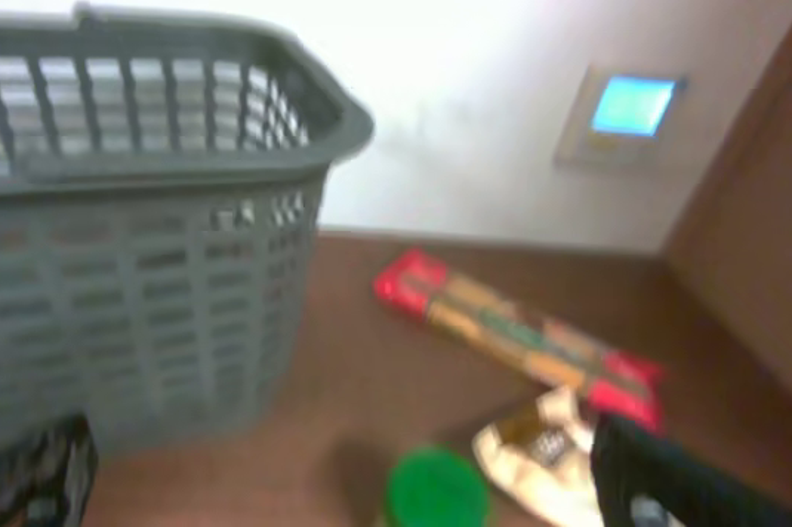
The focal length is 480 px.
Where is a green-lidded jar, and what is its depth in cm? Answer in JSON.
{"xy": [437, 498], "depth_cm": 30.6}
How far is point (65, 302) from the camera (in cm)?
25.8
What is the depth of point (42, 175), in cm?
19.7
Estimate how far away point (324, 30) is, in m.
0.54
